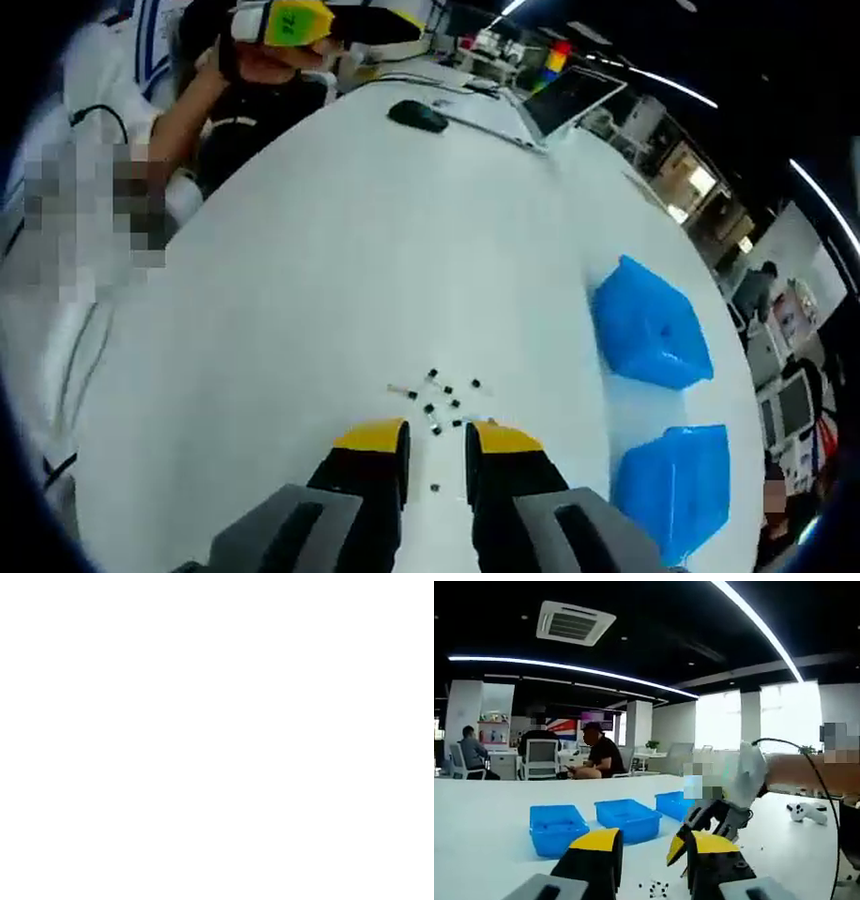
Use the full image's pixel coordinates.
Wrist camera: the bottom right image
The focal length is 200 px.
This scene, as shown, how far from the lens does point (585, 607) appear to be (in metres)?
1.810

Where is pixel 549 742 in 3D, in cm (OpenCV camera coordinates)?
(-128.8, 2.7, 237.9)

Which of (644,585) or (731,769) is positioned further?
(644,585)

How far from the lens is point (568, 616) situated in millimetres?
1926

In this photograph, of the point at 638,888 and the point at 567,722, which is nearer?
the point at 638,888

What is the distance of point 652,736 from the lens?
609.5 cm

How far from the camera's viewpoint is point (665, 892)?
23.4 cm

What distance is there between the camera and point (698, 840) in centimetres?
9.9

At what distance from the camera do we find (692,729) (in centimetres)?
548.9

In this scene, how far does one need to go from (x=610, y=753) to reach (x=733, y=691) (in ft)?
13.281

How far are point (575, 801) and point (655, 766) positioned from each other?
148.19 inches

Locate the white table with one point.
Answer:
[476,837]

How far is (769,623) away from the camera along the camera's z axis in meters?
2.076

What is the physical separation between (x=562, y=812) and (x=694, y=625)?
2913 millimetres

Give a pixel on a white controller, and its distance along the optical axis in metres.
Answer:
(809, 810), 0.430 metres

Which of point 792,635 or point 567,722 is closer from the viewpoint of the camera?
point 792,635

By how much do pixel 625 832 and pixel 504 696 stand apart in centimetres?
410.4

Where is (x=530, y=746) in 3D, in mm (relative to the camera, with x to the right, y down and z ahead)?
(-1491, 72, 2215)

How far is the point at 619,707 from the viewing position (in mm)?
5989
